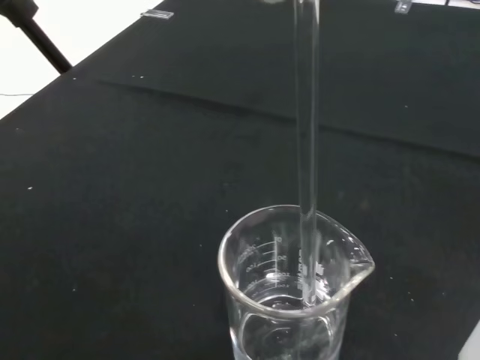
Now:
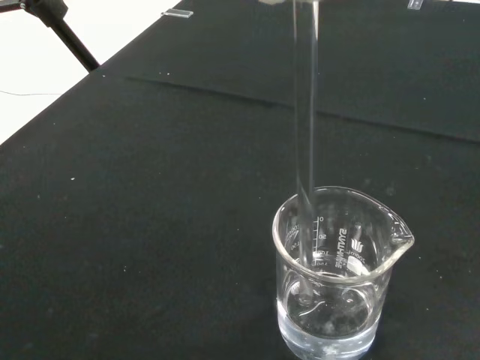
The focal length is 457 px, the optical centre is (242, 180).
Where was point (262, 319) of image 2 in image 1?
[218, 346]
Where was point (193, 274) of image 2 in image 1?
[148, 295]
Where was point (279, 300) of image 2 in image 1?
[232, 328]
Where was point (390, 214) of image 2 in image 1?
[350, 238]
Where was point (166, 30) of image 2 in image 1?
[145, 32]
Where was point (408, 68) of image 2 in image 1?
[389, 75]
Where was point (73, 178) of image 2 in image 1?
[29, 188]
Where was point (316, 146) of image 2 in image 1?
[288, 156]
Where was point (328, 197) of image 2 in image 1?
[280, 217]
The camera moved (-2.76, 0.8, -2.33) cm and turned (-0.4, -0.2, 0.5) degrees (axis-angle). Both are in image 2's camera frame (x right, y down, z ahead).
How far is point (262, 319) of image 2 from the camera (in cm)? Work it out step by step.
Same point in image 1: (218, 346)
Lens distortion: small
Corrected for the turn = (218, 346) rotated by (0.4, 0.2, -0.5) degrees = (221, 343)
Parallax in x = 221 - 262 = -41 px
Pixels from centre = 221 - 242 = -21 px
Depth = (focal length · move right - pixels from centre · move ahead) / parallax = (457 · (-2.76) - (-21) · (-2.33)) / (-41) = (-1261.32 - 48.93) / (-41) = -1310.25 / (-41) = 32.0 cm
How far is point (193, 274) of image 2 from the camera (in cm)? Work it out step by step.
Same point in image 1: (148, 295)
Lens distortion: small
Corrected for the turn = (148, 295) rotated by (0.4, 0.2, -0.5) degrees = (151, 292)
Parallax in x = 151 - 193 = -42 px
Pixels from centre = 151 - 242 = -91 px
Depth = (focal length · move right - pixels from centre · move ahead) / parallax = (457 · (-2.76) - (-91) · (-2.33)) / (-42) = (-1261.32 - 212.03) / (-42) = -1473.35 / (-42) = 35.1 cm
